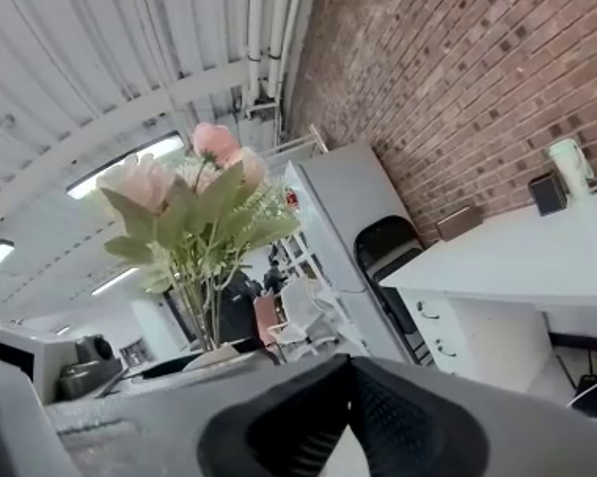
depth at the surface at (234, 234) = 190mm.
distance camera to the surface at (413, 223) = 1509mm.
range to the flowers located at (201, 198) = 165mm.
